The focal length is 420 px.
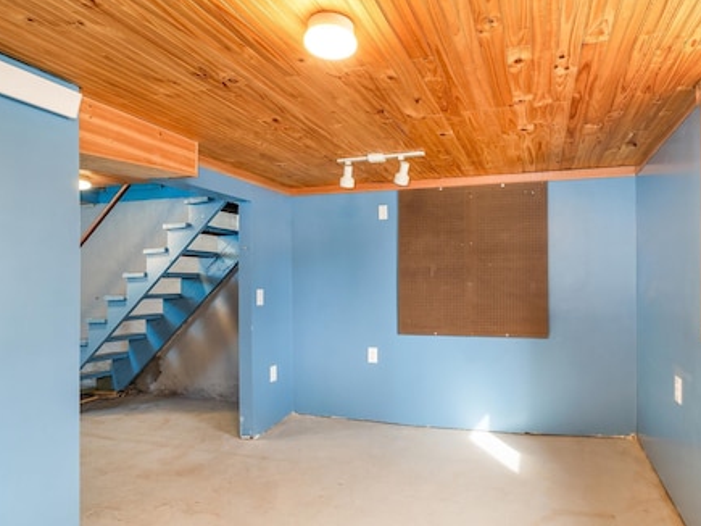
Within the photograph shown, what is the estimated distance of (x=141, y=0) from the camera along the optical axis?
1.37 metres

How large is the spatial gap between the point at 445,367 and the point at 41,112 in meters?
2.94

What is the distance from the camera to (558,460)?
2.66m

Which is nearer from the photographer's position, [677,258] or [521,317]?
[677,258]

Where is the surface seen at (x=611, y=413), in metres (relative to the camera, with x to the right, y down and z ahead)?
(2.04, 1.17, 2.99)

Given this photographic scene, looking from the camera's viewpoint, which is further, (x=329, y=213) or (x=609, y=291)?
(x=329, y=213)

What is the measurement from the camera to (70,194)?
6.40 feet

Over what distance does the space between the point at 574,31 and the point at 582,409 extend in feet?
9.11

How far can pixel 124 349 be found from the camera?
4.87 m

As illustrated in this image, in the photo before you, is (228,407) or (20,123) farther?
(228,407)

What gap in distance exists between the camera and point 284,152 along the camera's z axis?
2.85 m

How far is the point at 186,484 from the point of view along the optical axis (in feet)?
8.73

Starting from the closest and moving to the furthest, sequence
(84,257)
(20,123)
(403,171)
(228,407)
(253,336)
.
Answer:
(20,123), (403,171), (253,336), (228,407), (84,257)

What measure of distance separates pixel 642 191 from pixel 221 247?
389cm

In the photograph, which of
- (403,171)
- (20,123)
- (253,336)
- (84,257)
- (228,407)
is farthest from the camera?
(84,257)

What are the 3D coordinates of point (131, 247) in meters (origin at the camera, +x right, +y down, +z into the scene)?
(-2.43, -0.16, 5.14)

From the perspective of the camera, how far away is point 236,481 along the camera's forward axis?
266 cm

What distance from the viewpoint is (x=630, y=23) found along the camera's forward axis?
130 cm

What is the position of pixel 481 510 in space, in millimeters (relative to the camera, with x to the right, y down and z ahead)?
(712, 1330, 2137)

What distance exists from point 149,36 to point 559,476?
3022 mm

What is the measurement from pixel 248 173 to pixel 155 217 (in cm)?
214

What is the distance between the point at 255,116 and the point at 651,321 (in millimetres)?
2723

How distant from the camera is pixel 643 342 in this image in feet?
8.99
